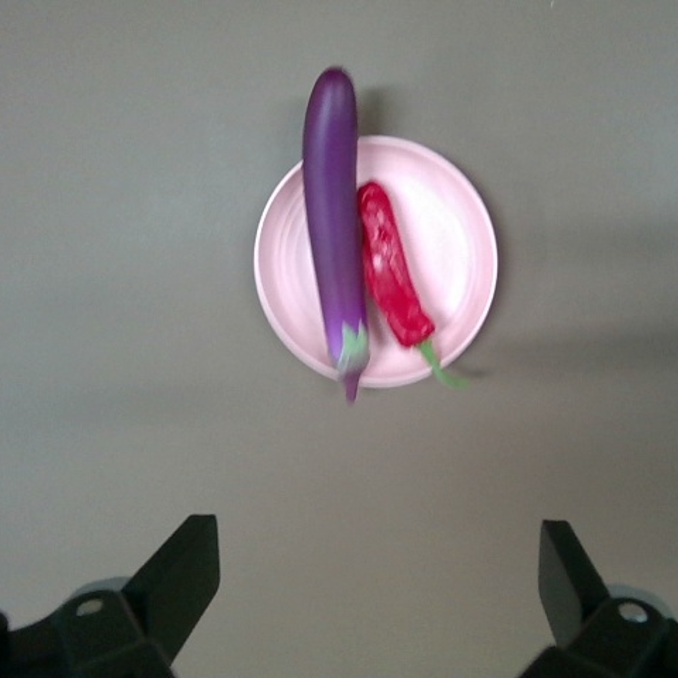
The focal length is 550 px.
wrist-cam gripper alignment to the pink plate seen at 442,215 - 33 mm right, 142 mm up
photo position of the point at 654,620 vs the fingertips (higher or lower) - Lower
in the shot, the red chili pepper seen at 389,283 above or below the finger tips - Above
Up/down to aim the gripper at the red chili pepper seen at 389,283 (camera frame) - Up
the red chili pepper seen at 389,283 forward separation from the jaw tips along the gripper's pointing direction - 272 mm
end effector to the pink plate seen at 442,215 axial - 291 mm
